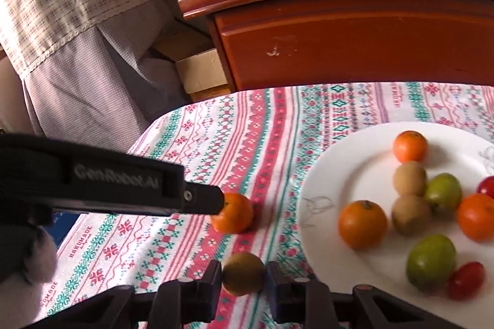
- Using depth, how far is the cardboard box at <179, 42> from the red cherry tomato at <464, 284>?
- That's roughly 66.2 centimetres.
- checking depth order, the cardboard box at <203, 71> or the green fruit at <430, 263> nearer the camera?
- The green fruit sits closer.
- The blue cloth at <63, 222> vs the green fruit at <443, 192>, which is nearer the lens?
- The green fruit.
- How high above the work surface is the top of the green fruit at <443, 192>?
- Its top is 2.7 centimetres up.
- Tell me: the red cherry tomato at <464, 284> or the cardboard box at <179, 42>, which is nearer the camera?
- It's the red cherry tomato.
